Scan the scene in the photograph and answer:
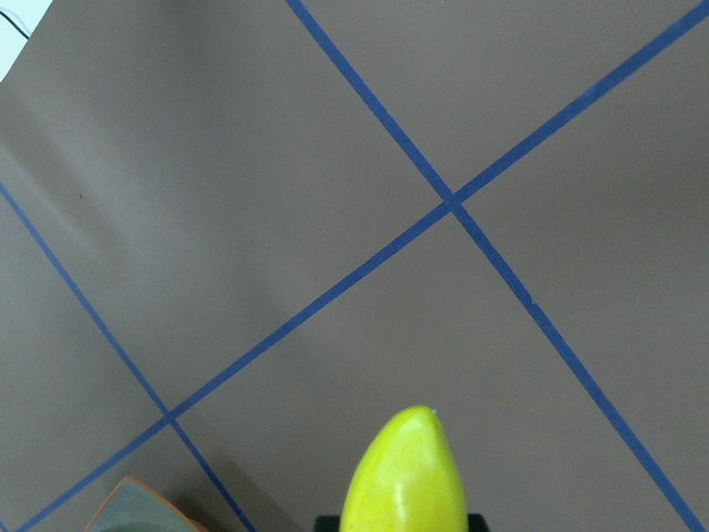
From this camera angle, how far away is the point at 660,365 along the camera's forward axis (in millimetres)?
393

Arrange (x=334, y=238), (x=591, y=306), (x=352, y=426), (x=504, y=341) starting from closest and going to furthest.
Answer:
1. (x=591, y=306)
2. (x=504, y=341)
3. (x=334, y=238)
4. (x=352, y=426)

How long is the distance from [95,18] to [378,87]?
0.30 m

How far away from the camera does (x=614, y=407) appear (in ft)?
1.35

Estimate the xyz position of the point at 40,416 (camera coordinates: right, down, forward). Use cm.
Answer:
(-40.5, 19.6, 65.5)

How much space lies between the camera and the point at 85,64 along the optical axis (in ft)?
1.68

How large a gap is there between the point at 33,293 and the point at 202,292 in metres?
0.24

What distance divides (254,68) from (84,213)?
25.8 centimetres

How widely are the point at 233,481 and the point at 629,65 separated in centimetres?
54.5

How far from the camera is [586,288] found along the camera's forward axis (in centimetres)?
39.9

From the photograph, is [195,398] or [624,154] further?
[195,398]

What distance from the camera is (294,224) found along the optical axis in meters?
0.47

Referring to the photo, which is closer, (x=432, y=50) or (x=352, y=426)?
(x=432, y=50)

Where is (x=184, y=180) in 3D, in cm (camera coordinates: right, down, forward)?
(-16.7, -8.3, 50.2)

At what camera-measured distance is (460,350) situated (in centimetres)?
44.5

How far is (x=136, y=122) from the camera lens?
1.658 ft

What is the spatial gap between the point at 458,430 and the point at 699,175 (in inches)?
11.03

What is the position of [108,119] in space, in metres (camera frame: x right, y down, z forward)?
(-0.250, -0.147, 0.516)

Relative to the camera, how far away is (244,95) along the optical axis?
461mm

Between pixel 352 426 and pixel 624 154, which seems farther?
pixel 352 426

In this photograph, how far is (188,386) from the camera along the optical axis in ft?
1.83

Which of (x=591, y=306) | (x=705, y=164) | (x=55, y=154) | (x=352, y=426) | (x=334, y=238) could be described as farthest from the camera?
(x=55, y=154)

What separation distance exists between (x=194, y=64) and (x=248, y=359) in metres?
0.29
